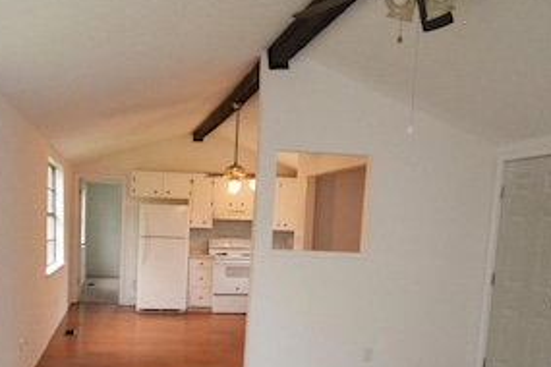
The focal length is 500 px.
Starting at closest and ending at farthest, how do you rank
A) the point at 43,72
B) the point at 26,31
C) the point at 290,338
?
the point at 26,31, the point at 43,72, the point at 290,338

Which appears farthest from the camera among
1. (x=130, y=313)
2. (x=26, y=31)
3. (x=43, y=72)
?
(x=130, y=313)

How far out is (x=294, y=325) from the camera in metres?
4.15

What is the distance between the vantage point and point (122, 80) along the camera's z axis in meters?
3.51

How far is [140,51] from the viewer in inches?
120

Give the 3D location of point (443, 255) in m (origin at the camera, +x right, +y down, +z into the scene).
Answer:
(1.39, 0.66, 4.58)

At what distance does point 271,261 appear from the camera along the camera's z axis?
13.6 feet

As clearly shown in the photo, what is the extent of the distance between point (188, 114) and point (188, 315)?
2928 mm

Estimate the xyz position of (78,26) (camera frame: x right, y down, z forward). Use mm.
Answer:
(-938, -721, 2382)

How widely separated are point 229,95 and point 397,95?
5.77ft

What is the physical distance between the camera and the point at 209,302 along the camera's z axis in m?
7.60

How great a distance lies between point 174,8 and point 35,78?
0.93 meters

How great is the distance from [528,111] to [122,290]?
19.2 ft

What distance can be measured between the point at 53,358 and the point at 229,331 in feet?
8.03

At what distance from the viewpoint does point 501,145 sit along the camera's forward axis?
4.69 meters

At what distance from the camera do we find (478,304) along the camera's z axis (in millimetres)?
4636

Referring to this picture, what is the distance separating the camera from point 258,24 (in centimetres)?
341

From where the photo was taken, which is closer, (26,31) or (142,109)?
(26,31)

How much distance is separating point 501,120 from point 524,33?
1218 millimetres

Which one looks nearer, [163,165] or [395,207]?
[395,207]

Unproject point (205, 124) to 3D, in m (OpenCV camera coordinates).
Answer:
(-1.00, -0.75, 6.96)

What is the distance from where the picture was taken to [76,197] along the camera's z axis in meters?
7.18
